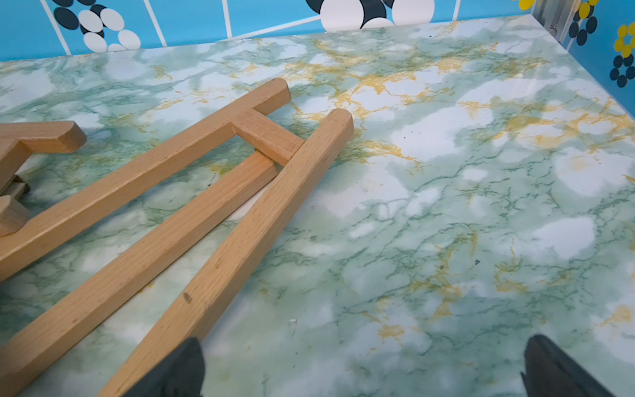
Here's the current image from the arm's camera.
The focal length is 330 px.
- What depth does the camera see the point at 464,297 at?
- It's roughly 7.0 inches from the lens.
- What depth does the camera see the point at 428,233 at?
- It's roughly 8.0 inches from the lens.
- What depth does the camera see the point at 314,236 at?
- It's roughly 8.4 inches from the lens.
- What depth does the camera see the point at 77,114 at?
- It's roughly 12.8 inches from the lens.
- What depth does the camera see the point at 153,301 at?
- It's roughly 8.0 inches from the lens.
